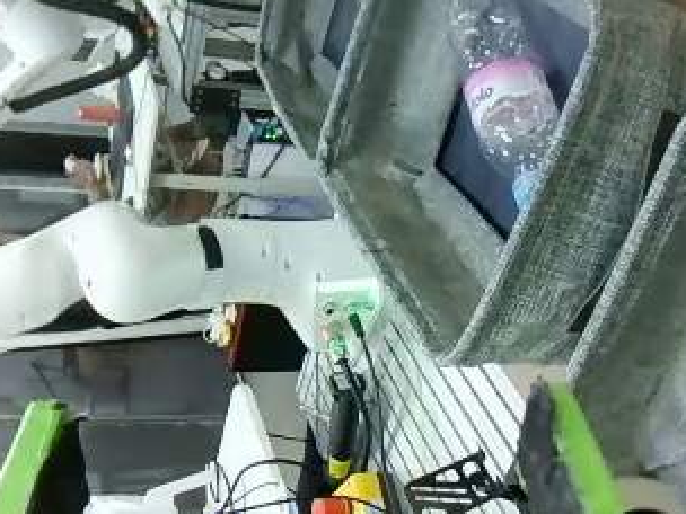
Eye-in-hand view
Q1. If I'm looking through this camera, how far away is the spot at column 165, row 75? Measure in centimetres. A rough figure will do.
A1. Estimated at 261 centimetres.

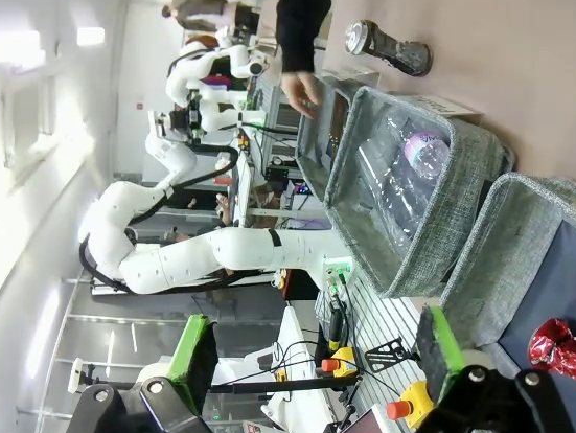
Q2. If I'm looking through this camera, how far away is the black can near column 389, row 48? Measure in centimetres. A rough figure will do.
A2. Estimated at 52 centimetres.

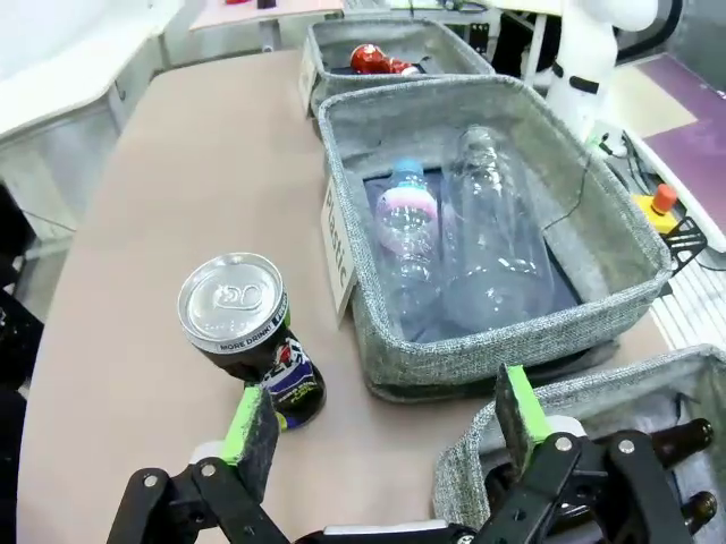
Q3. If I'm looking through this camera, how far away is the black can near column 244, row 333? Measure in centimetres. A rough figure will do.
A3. Estimated at 18 centimetres.

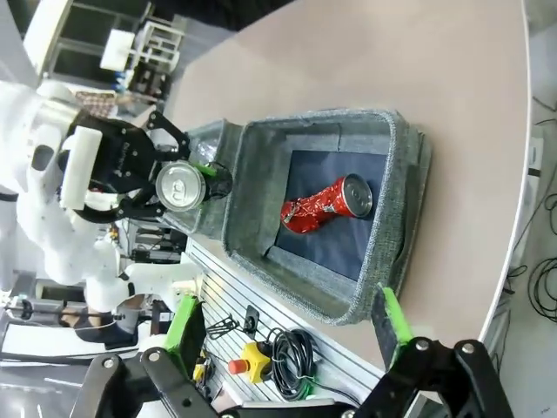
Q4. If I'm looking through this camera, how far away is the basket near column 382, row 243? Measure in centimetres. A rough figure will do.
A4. Estimated at 29 centimetres.

